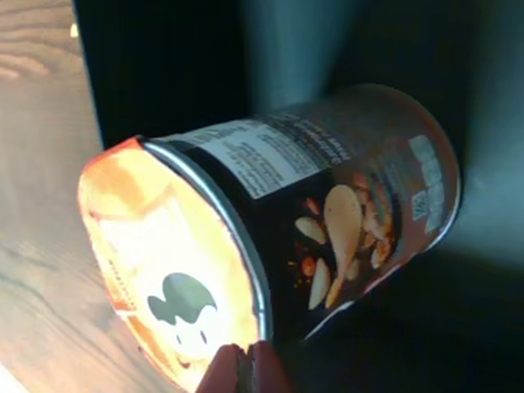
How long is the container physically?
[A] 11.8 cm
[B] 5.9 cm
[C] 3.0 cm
A
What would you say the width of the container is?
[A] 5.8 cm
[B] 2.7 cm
A
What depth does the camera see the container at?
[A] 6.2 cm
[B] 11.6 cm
B
